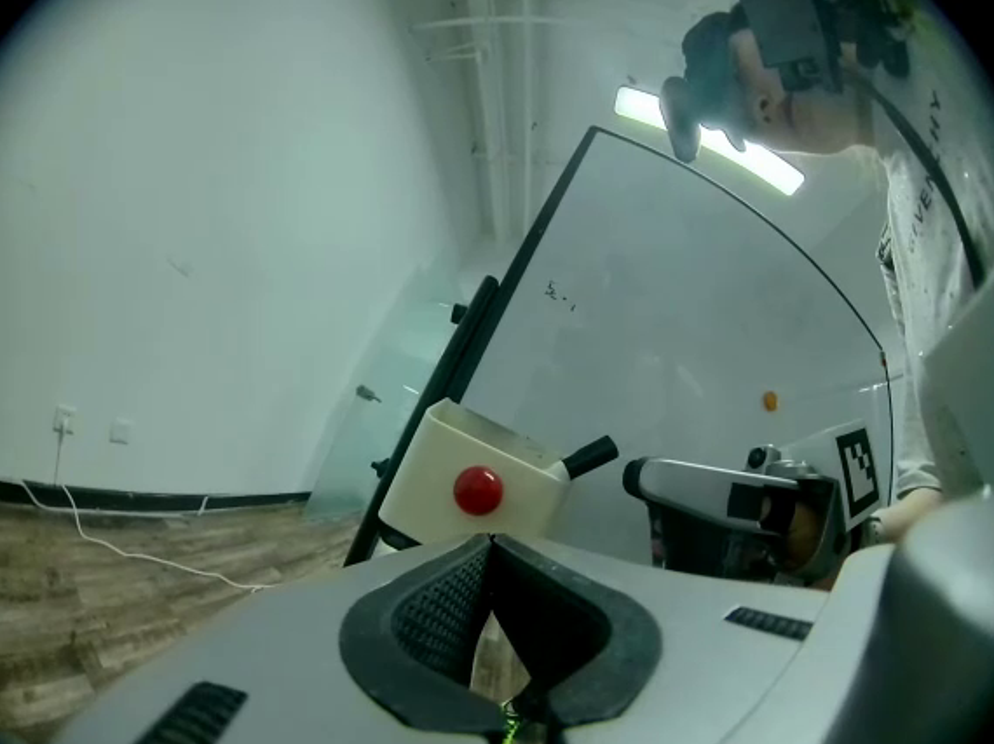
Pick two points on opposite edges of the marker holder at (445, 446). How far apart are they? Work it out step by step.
Real span ≈ 11.0 cm
Edge pixels: (405, 456), (547, 527)
Span in the image = √((547 − 405)² + (527 − 456)²) = 159 px
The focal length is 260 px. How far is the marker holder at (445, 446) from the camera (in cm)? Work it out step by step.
Depth = focal length × real span ÷ span in the image = 260 × 11.0 ÷ 159 = 18.0 cm
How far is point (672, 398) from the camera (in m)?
0.297
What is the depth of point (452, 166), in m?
1.786
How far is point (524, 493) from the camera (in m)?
0.170
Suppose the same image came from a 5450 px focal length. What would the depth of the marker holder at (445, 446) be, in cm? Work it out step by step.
Depth = focal length × real span ÷ span in the image = 5450 × 11.0 ÷ 159 = 377.0 cm
